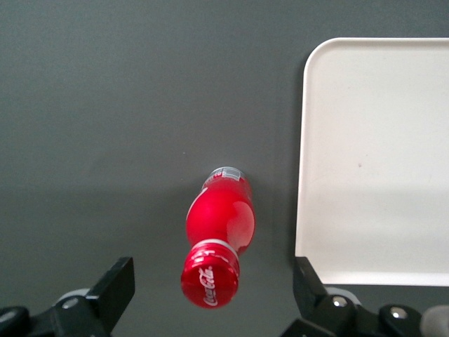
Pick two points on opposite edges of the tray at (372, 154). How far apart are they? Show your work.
Physical size: about 27.7 cm
Edge pixels: (372, 38), (372, 283)
Size in the image = 283 - 38 = 245 px
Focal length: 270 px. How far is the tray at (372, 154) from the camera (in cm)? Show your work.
Distance from the camera = focal length * physical size / size in the image = 270 * 27.7 / 245 = 30.5 cm
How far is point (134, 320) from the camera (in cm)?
34.0
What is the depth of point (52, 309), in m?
0.10
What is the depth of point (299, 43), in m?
0.28
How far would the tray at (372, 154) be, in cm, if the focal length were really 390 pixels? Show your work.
Distance from the camera = focal length * physical size / size in the image = 390 * 27.7 / 245 = 44.1 cm
